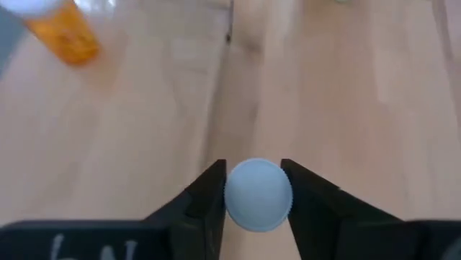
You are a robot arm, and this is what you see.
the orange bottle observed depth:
17.5 cm
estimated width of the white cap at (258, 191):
2.6 cm
